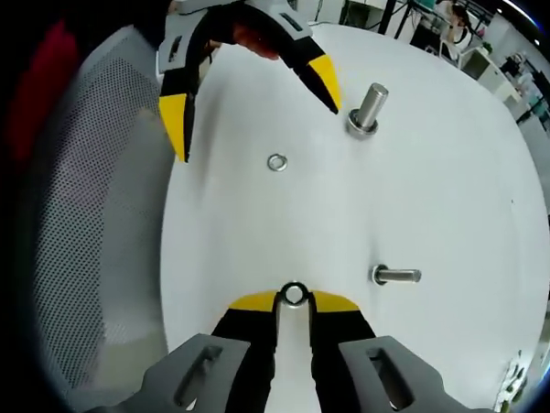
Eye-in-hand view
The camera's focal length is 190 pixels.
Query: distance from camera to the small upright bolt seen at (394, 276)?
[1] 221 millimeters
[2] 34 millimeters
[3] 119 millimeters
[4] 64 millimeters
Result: [3] 119 millimeters
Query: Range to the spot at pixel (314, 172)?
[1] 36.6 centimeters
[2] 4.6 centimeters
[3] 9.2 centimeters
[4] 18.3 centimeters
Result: [4] 18.3 centimeters
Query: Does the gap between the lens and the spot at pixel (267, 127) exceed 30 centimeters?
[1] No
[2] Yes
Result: [1] No
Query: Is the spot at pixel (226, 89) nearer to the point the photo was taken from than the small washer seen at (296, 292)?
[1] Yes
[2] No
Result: [2] No
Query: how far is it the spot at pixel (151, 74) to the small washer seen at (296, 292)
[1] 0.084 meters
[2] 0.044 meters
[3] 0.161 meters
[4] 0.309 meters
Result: [4] 0.309 meters
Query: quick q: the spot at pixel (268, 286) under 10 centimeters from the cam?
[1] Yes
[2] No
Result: [2] No
